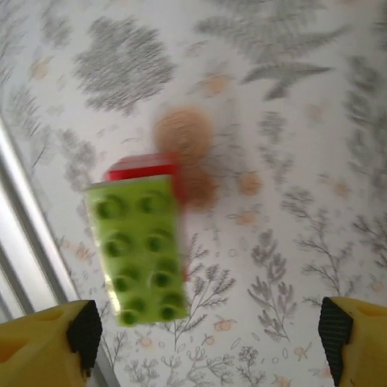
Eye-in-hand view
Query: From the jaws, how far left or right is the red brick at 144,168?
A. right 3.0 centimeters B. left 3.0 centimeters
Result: B.
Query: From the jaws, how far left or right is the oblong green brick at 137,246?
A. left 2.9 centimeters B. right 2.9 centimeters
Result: A.
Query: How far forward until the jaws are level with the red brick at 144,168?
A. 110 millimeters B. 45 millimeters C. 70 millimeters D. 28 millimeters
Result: C.
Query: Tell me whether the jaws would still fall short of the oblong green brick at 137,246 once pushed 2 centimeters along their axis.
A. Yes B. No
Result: A.
